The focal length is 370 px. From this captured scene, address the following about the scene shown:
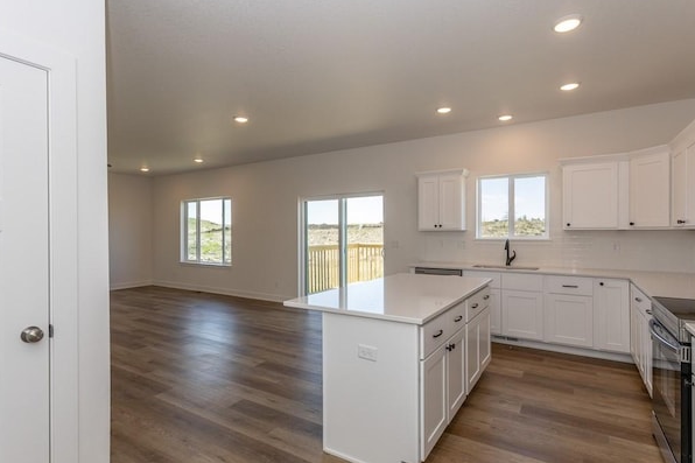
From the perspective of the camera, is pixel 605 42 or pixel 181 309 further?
pixel 181 309

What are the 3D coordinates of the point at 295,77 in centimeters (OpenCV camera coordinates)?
(-44, -131, 312)

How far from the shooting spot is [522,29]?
2364 millimetres

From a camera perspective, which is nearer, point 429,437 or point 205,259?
point 429,437

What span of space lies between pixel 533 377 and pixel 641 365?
33.2 inches

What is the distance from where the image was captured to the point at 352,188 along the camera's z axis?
6046mm

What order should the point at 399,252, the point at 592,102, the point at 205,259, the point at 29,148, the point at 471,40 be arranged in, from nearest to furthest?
the point at 29,148 < the point at 471,40 < the point at 592,102 < the point at 399,252 < the point at 205,259

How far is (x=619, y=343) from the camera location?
3.64m

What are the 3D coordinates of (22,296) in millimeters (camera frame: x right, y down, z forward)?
(-1287, 258, 1467)

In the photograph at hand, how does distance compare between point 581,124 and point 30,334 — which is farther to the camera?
point 581,124

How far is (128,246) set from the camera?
28.1ft

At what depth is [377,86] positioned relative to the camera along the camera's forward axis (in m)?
3.35

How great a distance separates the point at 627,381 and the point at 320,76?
3.80 meters

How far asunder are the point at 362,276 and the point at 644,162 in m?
4.05

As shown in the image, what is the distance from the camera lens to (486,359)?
129 inches

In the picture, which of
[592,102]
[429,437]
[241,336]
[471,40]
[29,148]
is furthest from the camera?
[241,336]

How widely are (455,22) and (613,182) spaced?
2.75 meters

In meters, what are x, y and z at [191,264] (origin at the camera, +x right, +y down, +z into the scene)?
(-3.51, 0.73, 8.32)

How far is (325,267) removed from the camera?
657cm

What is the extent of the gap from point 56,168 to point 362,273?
5030mm

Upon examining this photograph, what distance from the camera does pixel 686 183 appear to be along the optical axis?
9.73ft

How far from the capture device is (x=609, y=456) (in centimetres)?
221

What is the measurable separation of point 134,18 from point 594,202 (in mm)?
4450
